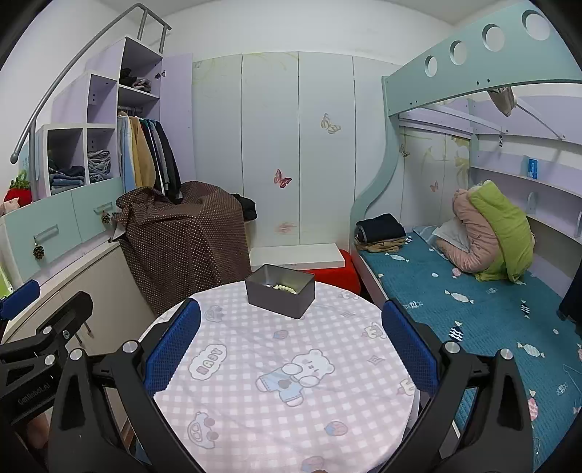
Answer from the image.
which of the surface at (378,216) and the surface at (347,83) does the camera see from farther away
1. the surface at (378,216)
2. the surface at (347,83)
Answer: 1
Work out which of the surface at (440,232) and the surface at (227,382) is closer to the camera.
1. the surface at (227,382)
2. the surface at (440,232)
Answer: 1
Checking: how far is the surface at (356,224) from my camera right now?
1. 1.01m
2. 1.51m
3. 2.24m
Answer: 2
Depth estimate for the surface at (470,202), please.
1. 0.52m
2. 0.26m
3. 1.04m
Answer: 3
Say the depth of the surface at (354,72).
1. 1.24m
2. 2.18m
Answer: 1
What's the length of the vector from the surface at (470,202) to the surface at (347,83)?
1. 0.66m
2. 0.38m
3. 1.14m
4. 1.98m
Answer: 3
